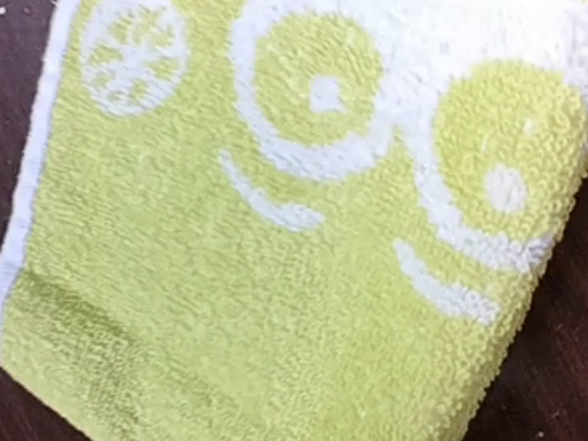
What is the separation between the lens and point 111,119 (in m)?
0.117

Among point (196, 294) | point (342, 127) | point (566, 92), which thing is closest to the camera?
point (566, 92)

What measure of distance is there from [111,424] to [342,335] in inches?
2.65

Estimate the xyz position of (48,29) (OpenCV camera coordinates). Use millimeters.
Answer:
(-72, -58, 144)

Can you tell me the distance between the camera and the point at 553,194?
6.7 centimetres

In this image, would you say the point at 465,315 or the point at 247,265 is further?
the point at 247,265

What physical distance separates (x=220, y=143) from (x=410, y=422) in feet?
0.202

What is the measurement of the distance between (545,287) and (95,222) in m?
0.098

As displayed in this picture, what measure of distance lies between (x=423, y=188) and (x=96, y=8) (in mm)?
86

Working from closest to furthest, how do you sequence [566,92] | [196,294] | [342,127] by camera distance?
1. [566,92]
2. [342,127]
3. [196,294]

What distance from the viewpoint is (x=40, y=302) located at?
5.06 inches

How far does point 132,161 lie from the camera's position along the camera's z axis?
11.6cm

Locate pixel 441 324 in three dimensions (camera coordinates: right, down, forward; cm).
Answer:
(2.2, 1.5, 7.9)

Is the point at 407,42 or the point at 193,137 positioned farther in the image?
the point at 193,137

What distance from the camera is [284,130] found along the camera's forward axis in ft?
0.314

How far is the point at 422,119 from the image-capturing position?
0.079 meters

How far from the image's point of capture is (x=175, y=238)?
0.113 metres

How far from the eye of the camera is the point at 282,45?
3.68 inches

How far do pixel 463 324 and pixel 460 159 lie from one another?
0.95 inches

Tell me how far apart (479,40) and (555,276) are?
42 millimetres

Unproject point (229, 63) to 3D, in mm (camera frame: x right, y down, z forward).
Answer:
(-12, -30, 100)

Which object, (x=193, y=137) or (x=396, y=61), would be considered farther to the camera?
(x=193, y=137)

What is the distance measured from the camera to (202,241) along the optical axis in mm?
109
